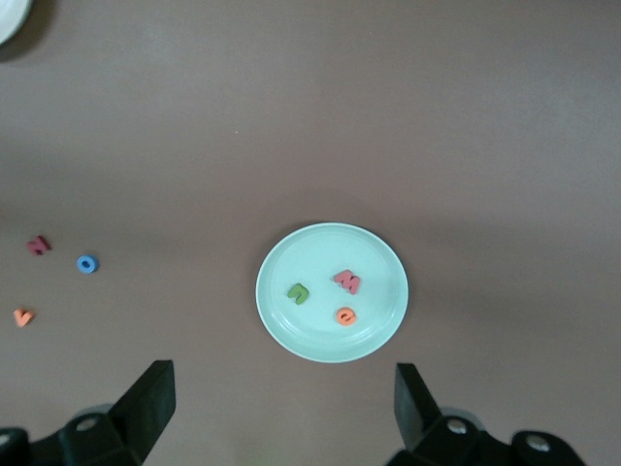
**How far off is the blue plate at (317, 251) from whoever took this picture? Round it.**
About 50 centimeters from the camera.

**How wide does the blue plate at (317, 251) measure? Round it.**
About 20 centimeters, judging by the image.

